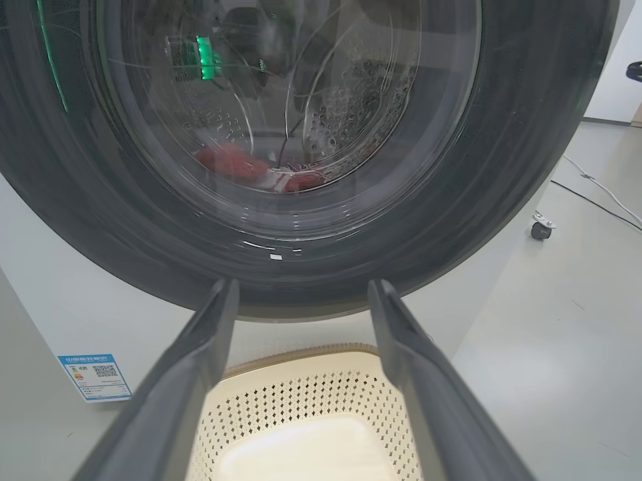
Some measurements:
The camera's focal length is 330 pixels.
I'd like to know how much farther the small caster located at (541, 231) is than the door located at (303, 286) from where the camera is. Report lengths in centimeters.
Approximately 64 cm.
Which of these is closer to the viewer: pixel (358, 315) or pixel (132, 188)?
Pixel (132, 188).
Taking depth into account, what's the distance between pixel (21, 74) and the door located at (303, 286), in centimeters?
Approximately 27 cm.
From the camera, how far is pixel (112, 355), in centimeters?
Approximately 37 cm.
Which has the larger distance to the camera, pixel (233, 175) or pixel (21, 74)?
Pixel (233, 175).
Camera distance of pixel (394, 89), in centimeters?
Approximately 31 cm.
What depth would a depth sensor at the camera report for pixel (303, 246), in centimeters?
Approximately 32 cm.
